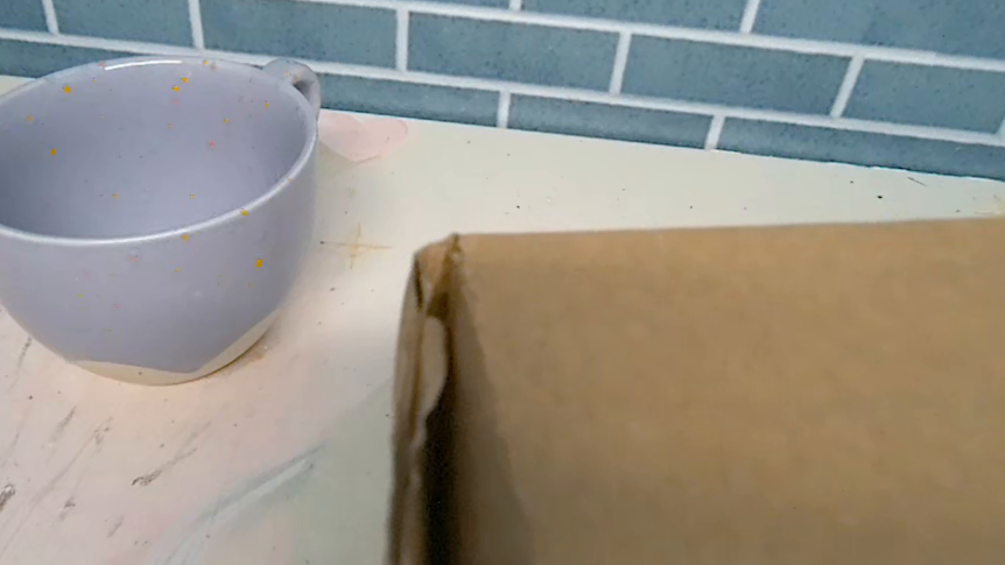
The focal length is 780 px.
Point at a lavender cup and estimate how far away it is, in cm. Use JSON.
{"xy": [128, 179], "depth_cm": 32.8}
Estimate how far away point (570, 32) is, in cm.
45.1
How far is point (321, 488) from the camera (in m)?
0.26
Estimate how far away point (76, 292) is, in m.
0.23
